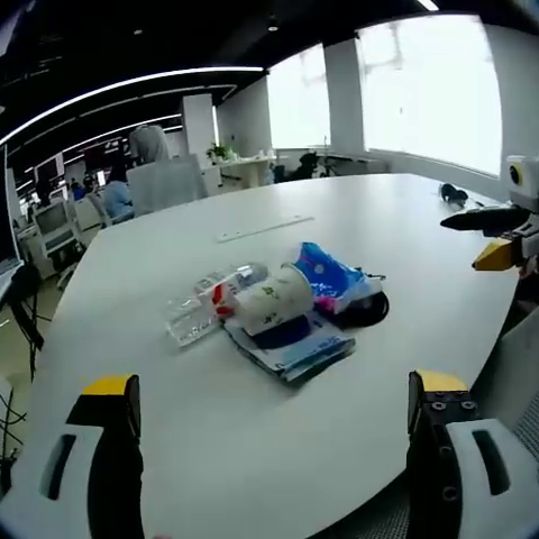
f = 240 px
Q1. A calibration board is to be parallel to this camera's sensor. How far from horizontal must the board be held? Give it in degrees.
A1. 60

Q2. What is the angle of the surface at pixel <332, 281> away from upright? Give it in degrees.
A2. 33

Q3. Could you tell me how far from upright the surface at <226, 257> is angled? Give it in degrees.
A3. 90

